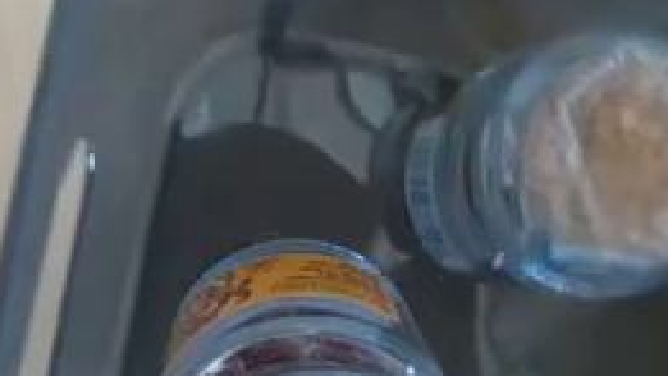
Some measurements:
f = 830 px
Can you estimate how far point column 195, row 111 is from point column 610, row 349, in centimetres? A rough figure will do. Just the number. 10
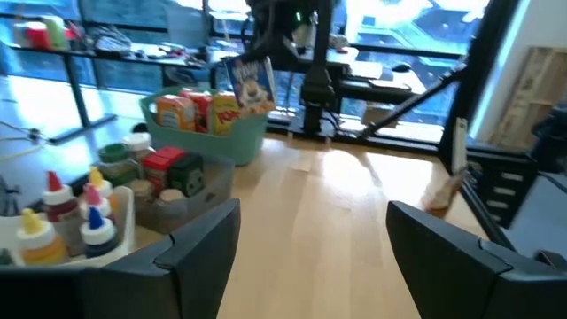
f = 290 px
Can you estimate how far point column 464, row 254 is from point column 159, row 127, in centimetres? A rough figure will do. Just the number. 64
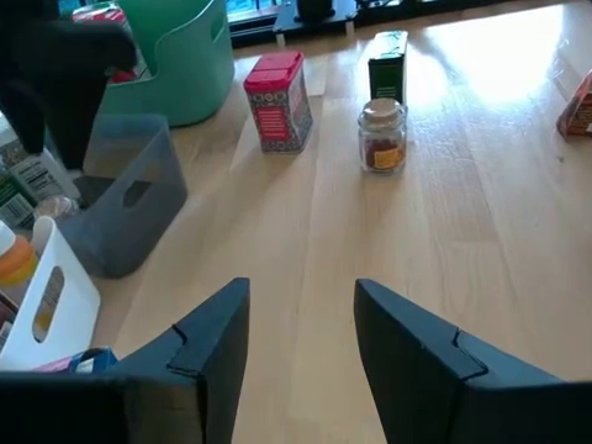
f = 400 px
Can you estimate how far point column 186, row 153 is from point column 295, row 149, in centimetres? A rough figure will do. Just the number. 13
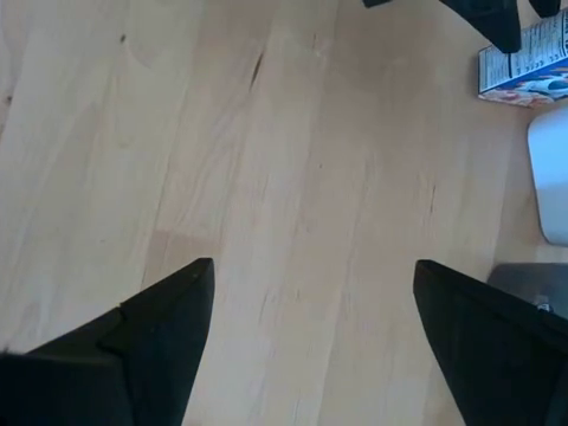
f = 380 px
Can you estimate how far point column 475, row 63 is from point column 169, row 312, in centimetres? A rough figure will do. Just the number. 35
